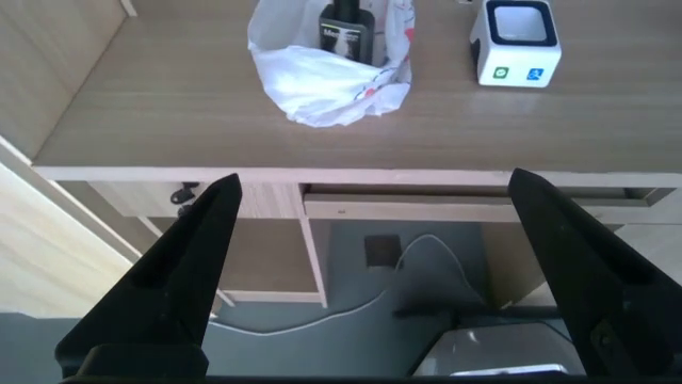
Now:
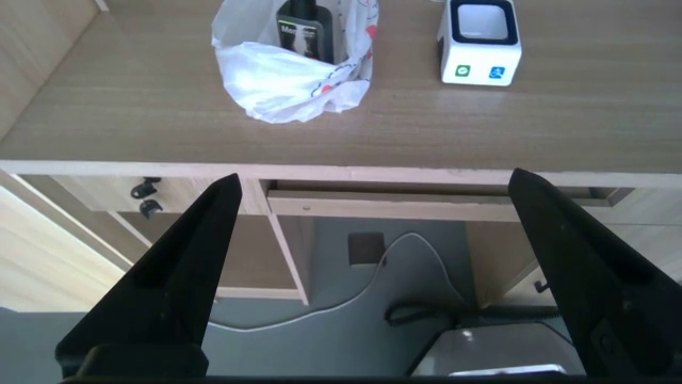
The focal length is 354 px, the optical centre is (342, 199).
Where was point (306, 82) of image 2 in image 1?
[350, 86]
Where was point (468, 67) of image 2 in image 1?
[506, 69]
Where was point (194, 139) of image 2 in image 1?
[235, 143]
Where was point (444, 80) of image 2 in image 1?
[482, 82]
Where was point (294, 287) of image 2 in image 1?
[315, 290]
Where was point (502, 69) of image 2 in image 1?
[540, 71]
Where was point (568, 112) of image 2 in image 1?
[607, 113]
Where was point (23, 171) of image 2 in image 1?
[61, 177]
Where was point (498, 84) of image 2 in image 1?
[535, 86]
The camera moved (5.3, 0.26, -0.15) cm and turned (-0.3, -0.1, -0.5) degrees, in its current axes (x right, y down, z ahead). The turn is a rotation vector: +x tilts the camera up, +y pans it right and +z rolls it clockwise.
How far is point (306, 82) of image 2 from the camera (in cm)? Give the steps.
Match in image 1: (350, 86)
Lens distortion: small
Without the rotation = (350, 86) rotated by (0.3, 0.1, 0.5) degrees = (352, 84)
Shift in x = 352 − 306 = 46 px
Pixels from centre = 352 − 342 = 10 px
Depth = (focal length × move right − pixels from centre × move ahead) ÷ shift = (354 × 5.3 − 10 × (-0.15)) ÷ 46 = (1876.2 − (-1.5)) ÷ 46 = 1877.7 ÷ 46 = 40.8 cm
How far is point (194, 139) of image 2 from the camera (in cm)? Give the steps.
Match in image 1: (235, 143)
Lens distortion: small
Without the rotation = (235, 143) rotated by (0.3, 0.1, 0.5) degrees = (236, 140)
Shift in x = 236 − 194 = 42 px
Pixels from centre = 236 − 342 = -106 px
Depth = (focal length × move right − pixels from centre × move ahead) ÷ shift = (354 × 5.3 − (-106) × (-0.15)) ÷ 42 = (1876.2 − 15.9) ÷ 42 = 1860.3 ÷ 42 = 44.3 cm
